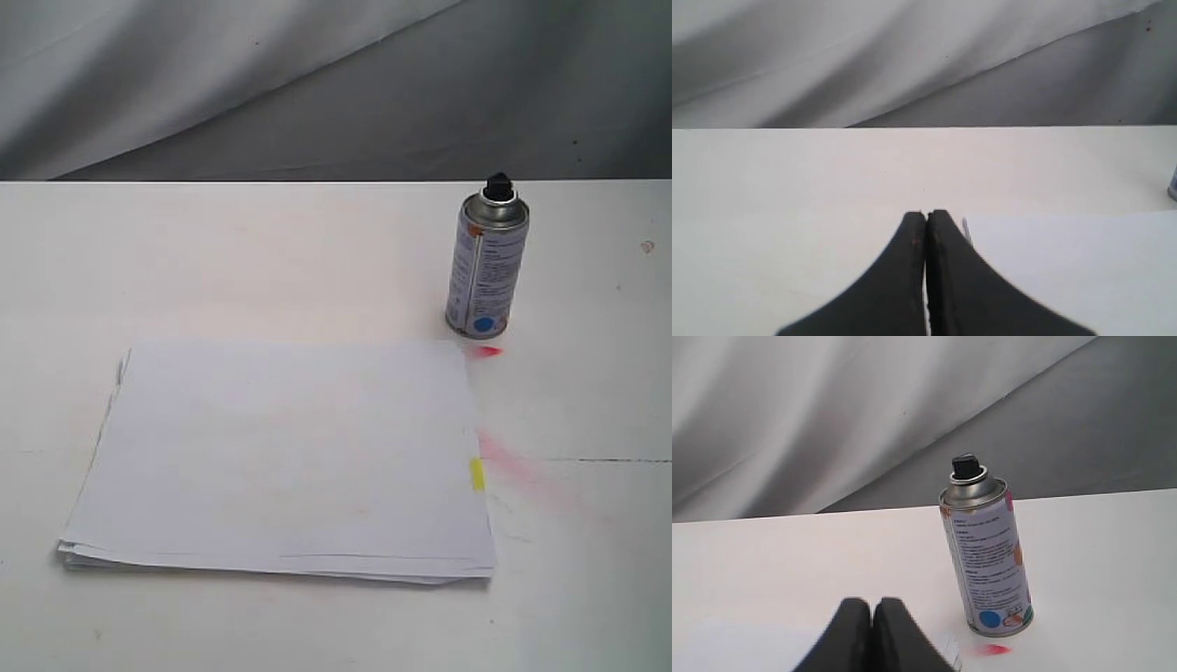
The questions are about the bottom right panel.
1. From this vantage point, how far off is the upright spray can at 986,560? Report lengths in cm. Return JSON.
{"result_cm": 44.6}
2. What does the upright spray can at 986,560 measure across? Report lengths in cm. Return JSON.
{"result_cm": 5.7}
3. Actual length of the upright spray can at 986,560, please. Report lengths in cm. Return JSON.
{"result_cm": 16.7}
